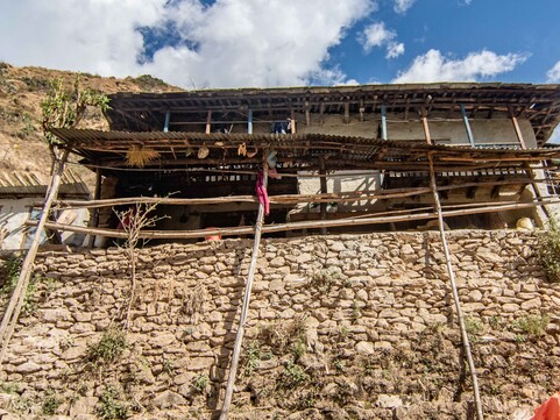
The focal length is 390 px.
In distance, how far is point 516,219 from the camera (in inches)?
392

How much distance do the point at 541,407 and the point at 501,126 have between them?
9.90 m

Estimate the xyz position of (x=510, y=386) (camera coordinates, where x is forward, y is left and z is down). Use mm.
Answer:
(5141, -3311, 2547)

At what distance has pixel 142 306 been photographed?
22.7ft

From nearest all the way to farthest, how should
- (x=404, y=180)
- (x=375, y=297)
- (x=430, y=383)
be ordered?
(x=430, y=383), (x=375, y=297), (x=404, y=180)

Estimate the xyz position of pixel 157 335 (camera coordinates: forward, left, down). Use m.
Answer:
(6.59, 1.93, 2.03)

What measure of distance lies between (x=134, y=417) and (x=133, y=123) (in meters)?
8.82

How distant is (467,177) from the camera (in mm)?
9417

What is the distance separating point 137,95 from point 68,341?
705cm

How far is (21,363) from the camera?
6483 millimetres

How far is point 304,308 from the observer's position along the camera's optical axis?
259 inches

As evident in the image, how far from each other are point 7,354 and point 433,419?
640 cm

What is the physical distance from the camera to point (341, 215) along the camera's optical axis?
985 cm

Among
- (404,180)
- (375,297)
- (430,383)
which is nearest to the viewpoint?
(430,383)

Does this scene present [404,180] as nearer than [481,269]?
No

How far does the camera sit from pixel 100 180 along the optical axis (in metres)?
9.68

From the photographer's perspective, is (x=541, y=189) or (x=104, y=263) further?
(x=541, y=189)

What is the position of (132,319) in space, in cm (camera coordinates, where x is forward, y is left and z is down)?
(685, 241, 182)

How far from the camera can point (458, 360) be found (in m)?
5.45

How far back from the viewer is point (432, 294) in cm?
634

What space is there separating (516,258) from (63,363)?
7.72 meters

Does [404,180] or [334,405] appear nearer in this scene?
[334,405]

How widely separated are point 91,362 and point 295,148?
16.4 ft
